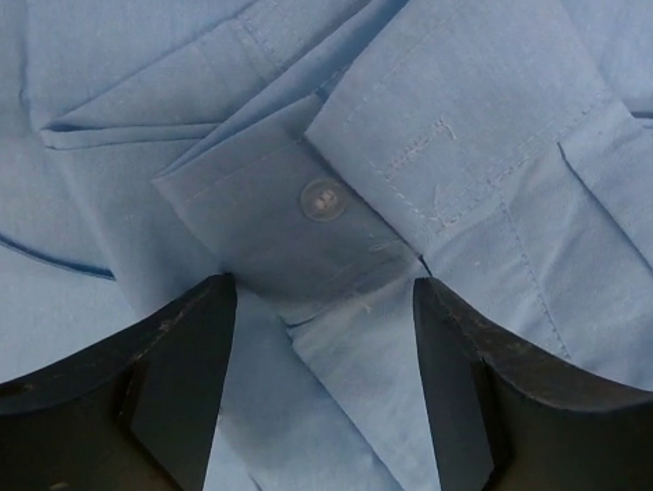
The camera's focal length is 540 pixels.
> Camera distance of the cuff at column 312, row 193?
14.4 centimeters
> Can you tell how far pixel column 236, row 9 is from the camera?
13.6 centimeters
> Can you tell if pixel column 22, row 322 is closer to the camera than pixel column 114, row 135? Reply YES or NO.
NO
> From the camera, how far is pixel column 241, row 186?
14.3 centimeters
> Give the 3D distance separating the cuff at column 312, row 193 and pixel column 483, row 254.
5.5 centimeters
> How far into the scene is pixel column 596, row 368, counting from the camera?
16.6 centimeters
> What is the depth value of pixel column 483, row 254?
16.0 centimeters
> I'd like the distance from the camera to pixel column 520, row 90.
14.2 centimeters
